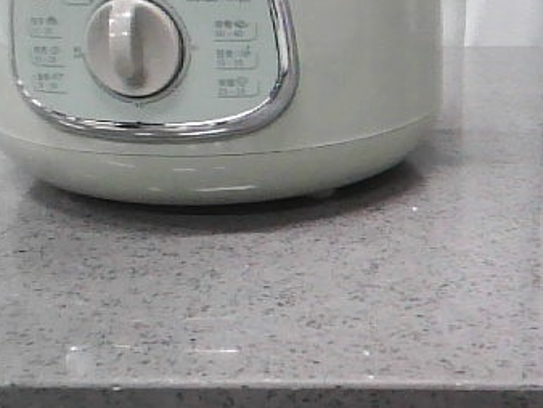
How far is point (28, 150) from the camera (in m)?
0.37
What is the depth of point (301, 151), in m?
0.35
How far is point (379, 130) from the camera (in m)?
0.38
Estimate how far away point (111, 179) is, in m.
0.35
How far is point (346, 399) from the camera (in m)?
0.25
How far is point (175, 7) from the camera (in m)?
0.32
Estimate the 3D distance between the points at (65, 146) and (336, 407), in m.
0.19
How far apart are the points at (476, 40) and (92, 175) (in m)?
0.57
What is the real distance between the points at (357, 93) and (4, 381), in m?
0.19
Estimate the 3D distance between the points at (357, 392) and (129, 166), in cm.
16.1
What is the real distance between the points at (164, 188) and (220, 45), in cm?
6.9
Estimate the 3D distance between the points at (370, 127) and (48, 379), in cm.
18.5
